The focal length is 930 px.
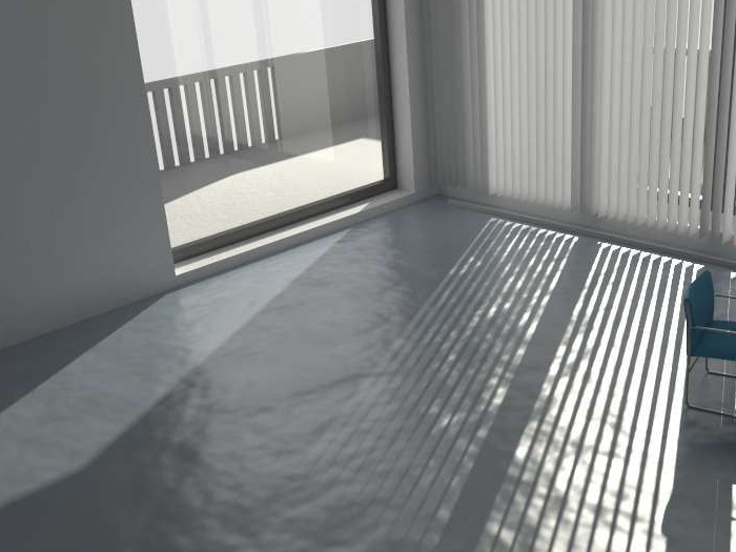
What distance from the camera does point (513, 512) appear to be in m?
4.82

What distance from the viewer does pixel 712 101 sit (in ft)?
24.6

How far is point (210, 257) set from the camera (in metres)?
8.57

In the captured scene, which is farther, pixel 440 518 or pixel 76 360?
pixel 76 360

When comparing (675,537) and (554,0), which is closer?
(675,537)

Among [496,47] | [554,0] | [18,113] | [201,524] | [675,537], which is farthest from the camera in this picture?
[496,47]

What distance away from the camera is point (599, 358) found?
6361mm

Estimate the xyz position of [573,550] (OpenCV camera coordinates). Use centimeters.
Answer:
(100, 133, 451)

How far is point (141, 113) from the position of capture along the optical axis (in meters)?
7.61

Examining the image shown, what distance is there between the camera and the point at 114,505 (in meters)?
5.14

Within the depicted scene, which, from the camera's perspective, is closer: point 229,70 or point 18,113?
point 18,113

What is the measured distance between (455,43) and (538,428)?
4882 mm

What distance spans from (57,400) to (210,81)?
11.0 feet

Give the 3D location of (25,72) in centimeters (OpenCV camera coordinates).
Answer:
(-253, -151, 689)

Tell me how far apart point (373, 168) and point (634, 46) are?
3.15 metres

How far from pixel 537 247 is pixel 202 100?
330 cm

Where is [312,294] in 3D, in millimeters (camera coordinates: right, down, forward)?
(-463, 159, 7801)

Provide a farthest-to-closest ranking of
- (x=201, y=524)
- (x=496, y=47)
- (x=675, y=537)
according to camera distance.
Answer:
(x=496, y=47) > (x=201, y=524) > (x=675, y=537)

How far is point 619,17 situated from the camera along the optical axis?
7.94m

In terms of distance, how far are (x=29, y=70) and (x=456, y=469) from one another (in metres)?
4.32

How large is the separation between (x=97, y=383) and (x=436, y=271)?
3.04 metres

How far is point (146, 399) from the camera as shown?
6286 millimetres

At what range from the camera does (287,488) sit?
5175 millimetres
